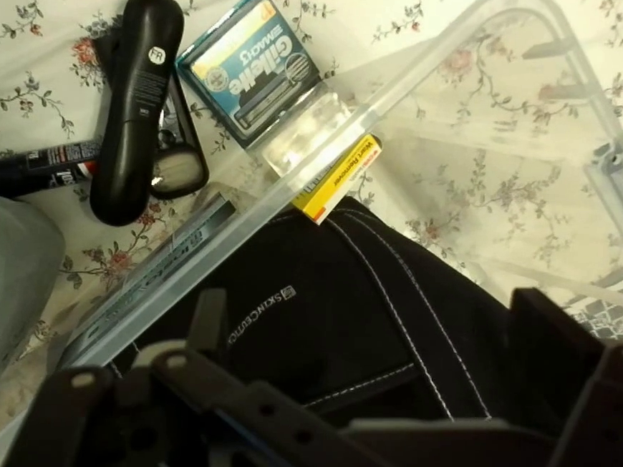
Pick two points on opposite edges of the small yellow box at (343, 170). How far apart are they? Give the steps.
Physical size: about 9.3 cm
Endpoints: (303, 215), (374, 136)
Apparent size = sqrt((374 - 303)^2 + (215 - 136)^2) = 106 px
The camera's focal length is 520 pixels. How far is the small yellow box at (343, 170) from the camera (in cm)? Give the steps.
Distance = focal length * physical size / apparent size = 520 * 9.3 / 106 = 45.6 cm
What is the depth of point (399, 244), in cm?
44.5
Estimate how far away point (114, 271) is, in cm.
52.3
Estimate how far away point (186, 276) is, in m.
0.262
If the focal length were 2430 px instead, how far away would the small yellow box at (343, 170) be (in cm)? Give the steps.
Distance = focal length * physical size / apparent size = 2430 * 9.3 / 106 = 213.2 cm
